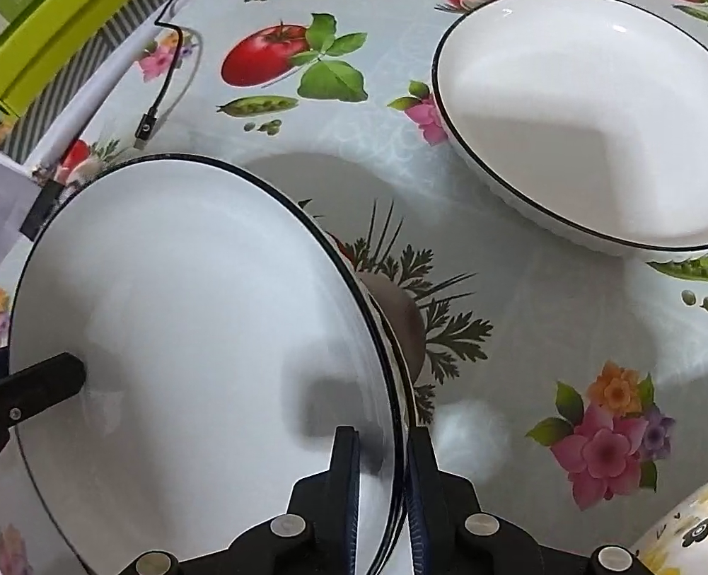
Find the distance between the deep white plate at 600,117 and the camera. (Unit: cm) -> 19.1 centimetres
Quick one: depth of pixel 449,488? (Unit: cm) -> 8.9 centimetres
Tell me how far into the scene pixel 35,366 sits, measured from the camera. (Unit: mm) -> 140 millimetres
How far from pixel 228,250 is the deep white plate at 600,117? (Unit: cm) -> 19.4 centimetres
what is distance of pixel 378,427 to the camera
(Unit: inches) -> 4.7 inches
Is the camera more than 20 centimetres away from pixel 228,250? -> no
